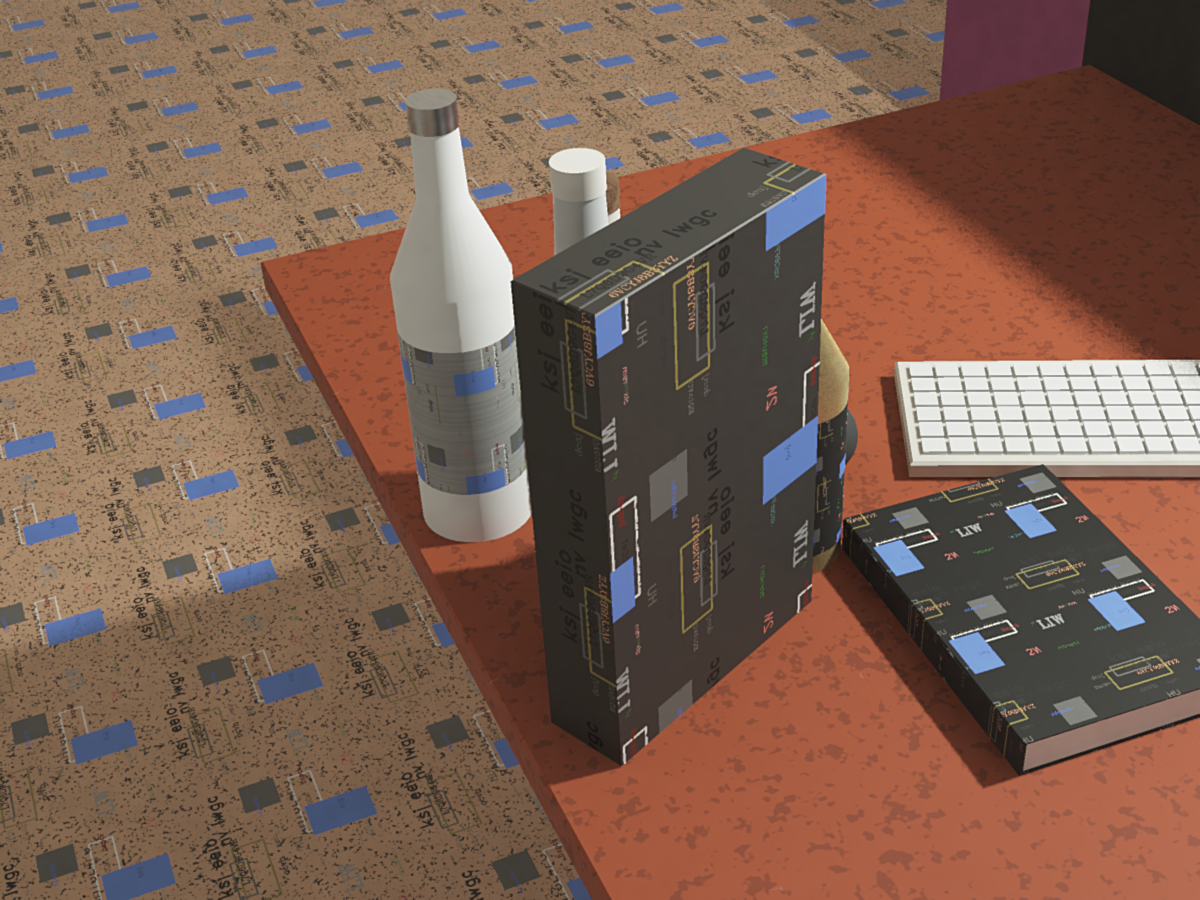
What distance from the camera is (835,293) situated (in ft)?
4.39

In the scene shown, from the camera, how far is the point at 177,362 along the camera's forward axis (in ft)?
8.81

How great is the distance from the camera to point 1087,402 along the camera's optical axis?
1.17m

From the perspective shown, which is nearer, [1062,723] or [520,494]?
[1062,723]

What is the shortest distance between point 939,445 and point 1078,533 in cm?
13.1

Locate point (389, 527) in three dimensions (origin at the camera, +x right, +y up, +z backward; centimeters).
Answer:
(-29.6, -10.9, -230.1)

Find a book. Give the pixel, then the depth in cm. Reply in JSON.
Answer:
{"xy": [1033, 615], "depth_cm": 97.5}

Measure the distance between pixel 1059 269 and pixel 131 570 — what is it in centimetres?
139.9

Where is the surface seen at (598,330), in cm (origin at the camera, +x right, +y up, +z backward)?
(-0.1, 5.5, -75.8)

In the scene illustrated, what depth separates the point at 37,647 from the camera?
2.13 metres

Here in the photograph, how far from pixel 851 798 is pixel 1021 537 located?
0.758 ft

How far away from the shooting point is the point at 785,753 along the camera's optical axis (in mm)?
928

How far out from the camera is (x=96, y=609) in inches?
86.14

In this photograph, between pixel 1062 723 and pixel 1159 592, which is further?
pixel 1159 592

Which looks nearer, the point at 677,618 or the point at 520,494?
the point at 677,618

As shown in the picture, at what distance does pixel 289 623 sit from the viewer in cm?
214.6

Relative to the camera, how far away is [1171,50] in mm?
1567

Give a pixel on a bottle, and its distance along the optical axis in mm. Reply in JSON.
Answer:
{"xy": [458, 342], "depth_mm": 1006}

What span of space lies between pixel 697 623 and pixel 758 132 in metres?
2.49
